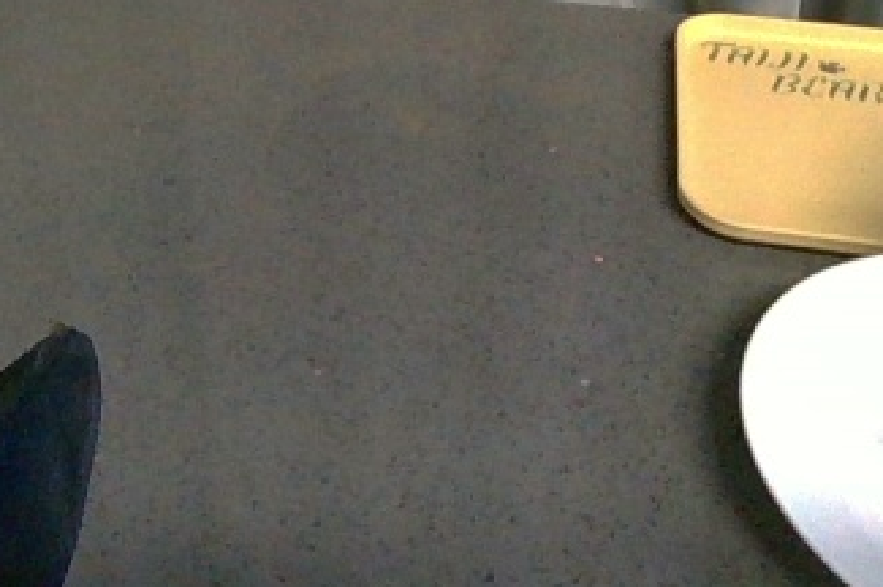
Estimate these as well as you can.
Based on the wrist camera, what up or down move of the end effector aligns it with the plate @ [865, 425]? Report lengths in millimeters. Digits only. Use signs: + is up. Answer: -229
Is the plate @ [865, 425] rightward of where the gripper currently is? Reply YES or NO. Answer: YES.
How far ahead of the fingertips is the plate @ [865, 425], measured along the gripper's pointing direction? Report lengths in millimeters. Digits only. Answer: 223
